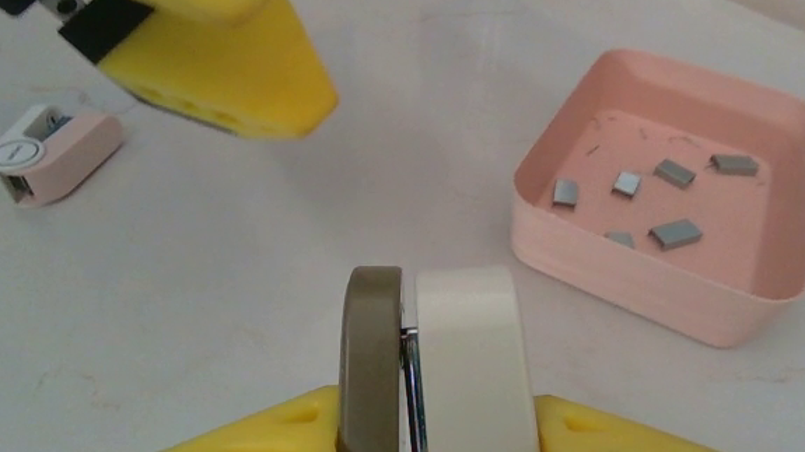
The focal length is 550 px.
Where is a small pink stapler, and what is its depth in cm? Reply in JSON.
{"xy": [52, 149], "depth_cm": 28.2}
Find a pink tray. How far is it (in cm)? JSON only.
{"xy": [643, 109], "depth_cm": 37.1}
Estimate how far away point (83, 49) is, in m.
0.146
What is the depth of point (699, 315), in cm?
23.3
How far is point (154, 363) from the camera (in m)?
0.225
